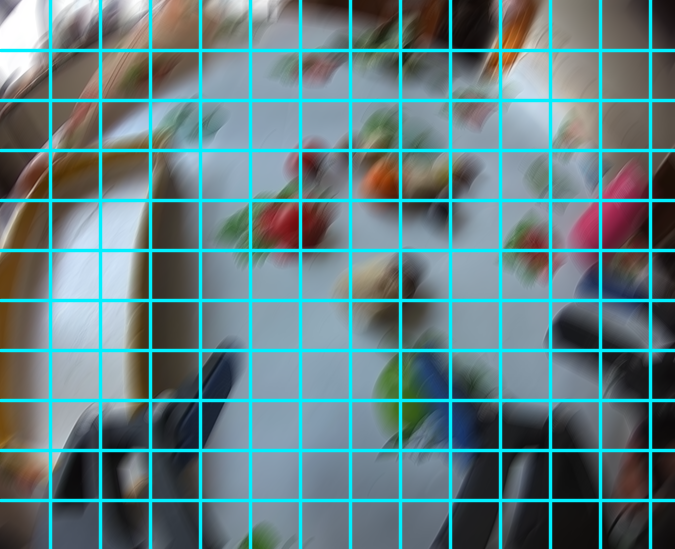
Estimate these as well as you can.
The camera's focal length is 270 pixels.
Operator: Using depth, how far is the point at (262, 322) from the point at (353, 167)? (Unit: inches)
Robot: 6.9
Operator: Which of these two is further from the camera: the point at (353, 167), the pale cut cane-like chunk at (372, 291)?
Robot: point at (353, 167)
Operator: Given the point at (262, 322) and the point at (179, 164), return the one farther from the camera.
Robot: point at (179, 164)
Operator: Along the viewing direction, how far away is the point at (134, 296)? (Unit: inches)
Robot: 5.1
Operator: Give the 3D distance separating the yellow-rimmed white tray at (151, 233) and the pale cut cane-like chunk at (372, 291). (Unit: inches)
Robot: 6.4
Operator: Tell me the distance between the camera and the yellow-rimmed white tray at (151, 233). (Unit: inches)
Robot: 6.6
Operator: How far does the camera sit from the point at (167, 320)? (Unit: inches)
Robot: 6.5
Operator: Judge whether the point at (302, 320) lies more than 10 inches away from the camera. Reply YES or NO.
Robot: NO.
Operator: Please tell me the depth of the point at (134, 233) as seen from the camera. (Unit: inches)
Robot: 7.4
